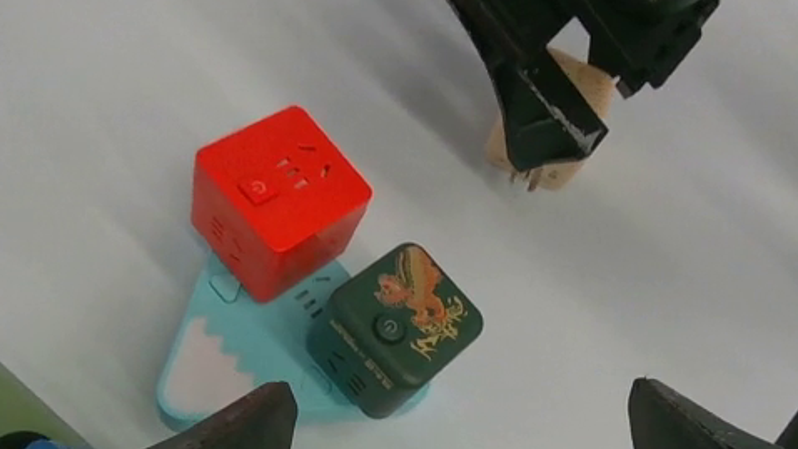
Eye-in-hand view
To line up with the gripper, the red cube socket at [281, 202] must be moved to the right in this image.
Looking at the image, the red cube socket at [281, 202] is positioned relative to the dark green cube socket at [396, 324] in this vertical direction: up.
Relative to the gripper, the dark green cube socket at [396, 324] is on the left.
